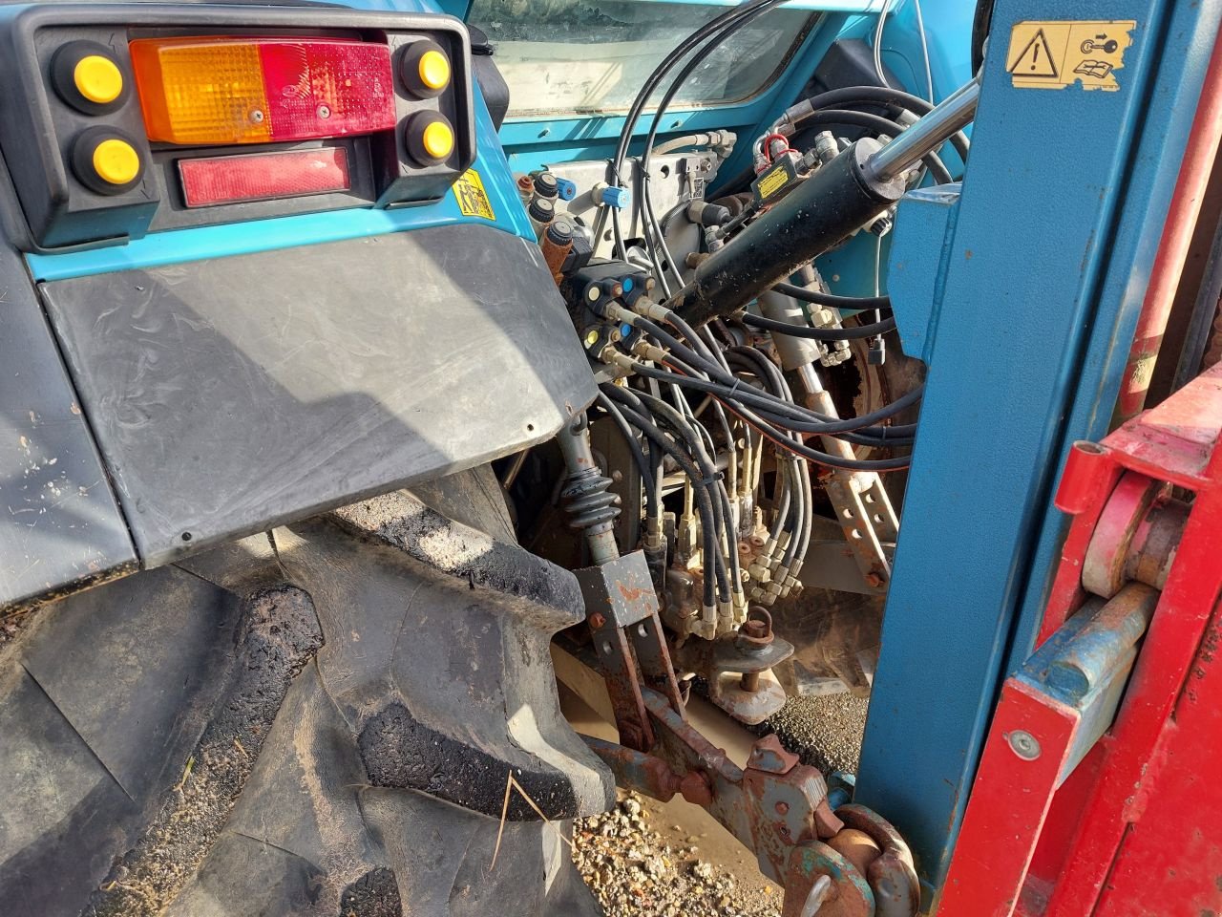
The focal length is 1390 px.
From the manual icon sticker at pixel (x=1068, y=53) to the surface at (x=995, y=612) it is 526 mm.
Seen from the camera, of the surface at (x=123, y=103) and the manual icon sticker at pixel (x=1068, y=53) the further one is the manual icon sticker at pixel (x=1068, y=53).
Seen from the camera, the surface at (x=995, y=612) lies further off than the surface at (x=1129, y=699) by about 192 mm.
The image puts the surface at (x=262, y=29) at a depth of 1063 mm.
